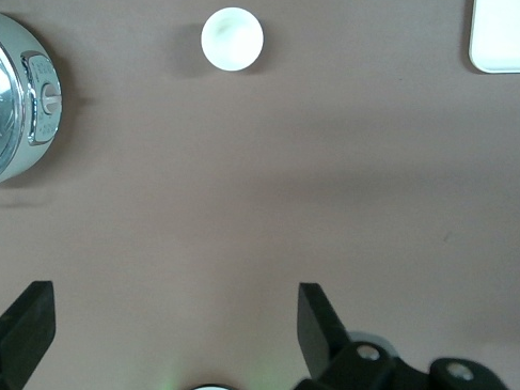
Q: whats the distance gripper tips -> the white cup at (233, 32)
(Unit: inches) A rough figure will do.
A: 17
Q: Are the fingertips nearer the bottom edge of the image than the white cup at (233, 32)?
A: yes
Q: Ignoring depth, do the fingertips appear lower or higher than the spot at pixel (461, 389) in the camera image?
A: higher
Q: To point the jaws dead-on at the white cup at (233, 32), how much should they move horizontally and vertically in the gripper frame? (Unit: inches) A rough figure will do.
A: 2 right; 7 up
